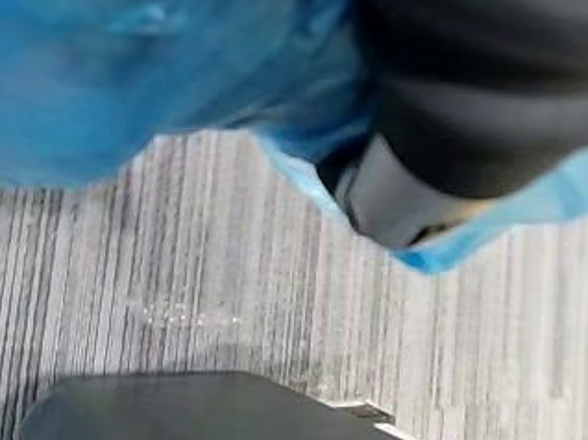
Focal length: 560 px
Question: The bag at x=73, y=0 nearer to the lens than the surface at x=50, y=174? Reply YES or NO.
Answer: YES

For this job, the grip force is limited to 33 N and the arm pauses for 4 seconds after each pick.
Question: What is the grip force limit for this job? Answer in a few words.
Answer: 33 N

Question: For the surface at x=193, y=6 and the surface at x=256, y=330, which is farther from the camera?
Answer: the surface at x=256, y=330

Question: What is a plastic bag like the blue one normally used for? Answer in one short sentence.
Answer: It is normally used for holding or carrying things.

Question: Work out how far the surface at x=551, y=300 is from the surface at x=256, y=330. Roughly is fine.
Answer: approx. 54 centimeters

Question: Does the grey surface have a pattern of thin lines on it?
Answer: Yes, the grey surface is covered in thin lines.

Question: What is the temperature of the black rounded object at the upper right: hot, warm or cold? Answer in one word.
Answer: Unknown

